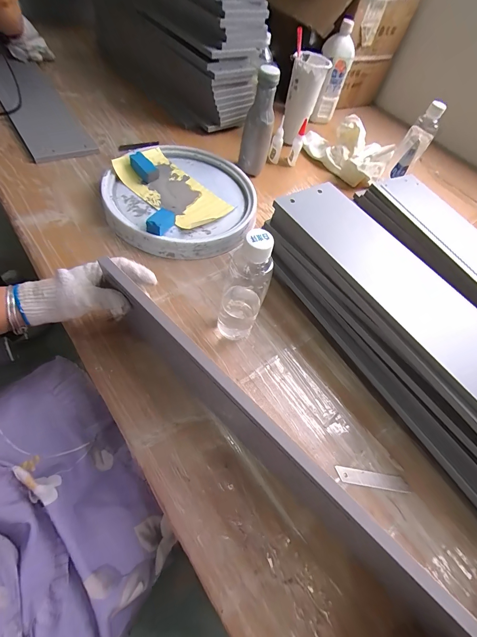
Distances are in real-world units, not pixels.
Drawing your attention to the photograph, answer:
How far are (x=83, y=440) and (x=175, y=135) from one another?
718 mm

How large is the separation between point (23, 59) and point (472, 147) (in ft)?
4.875

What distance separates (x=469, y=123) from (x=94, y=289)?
4.722 feet

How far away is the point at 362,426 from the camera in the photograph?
16.54 inches

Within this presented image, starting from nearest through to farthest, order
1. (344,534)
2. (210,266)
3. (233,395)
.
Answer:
(233,395) < (344,534) < (210,266)

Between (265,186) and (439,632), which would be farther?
(265,186)

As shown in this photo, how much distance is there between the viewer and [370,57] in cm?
88.6

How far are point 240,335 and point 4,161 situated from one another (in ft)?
1.958

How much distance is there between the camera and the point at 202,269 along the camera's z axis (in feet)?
1.722

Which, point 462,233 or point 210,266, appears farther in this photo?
point 462,233

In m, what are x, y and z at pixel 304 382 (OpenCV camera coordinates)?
(0.099, 0.097, 0.442)

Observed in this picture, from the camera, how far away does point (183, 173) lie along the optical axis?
0.607 metres

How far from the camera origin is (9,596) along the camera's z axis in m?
0.302

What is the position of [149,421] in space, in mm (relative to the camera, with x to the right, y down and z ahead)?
(-117, 134, 382)

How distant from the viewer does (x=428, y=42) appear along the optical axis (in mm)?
957

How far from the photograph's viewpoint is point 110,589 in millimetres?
334

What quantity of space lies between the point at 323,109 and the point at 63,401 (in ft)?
3.285

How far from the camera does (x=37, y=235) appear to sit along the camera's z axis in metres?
0.507

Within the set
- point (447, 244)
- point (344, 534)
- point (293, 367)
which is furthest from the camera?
point (447, 244)

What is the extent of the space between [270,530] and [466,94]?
4.853ft

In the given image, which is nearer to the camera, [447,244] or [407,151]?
[447,244]

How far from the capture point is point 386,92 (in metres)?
1.058

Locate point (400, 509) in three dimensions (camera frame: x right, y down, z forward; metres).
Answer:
(0.209, 0.246, 0.378)
